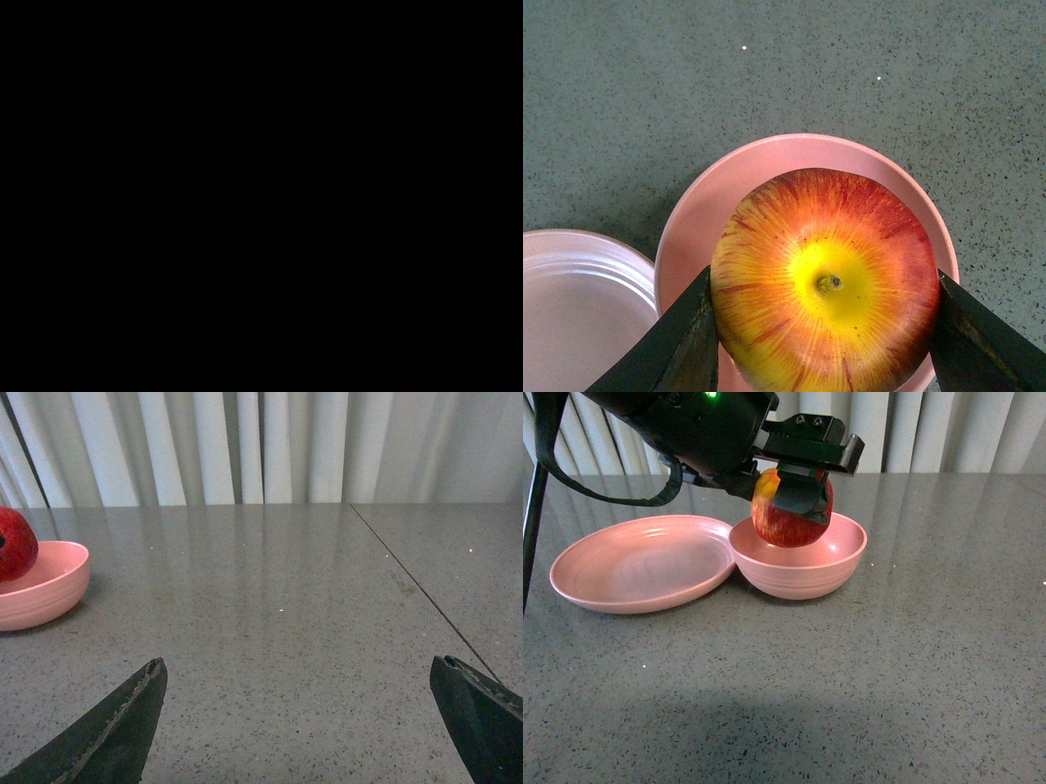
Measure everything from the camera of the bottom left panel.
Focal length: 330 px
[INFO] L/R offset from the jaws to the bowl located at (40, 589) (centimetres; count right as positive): -20.5
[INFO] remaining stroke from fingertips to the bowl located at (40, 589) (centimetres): 17.2
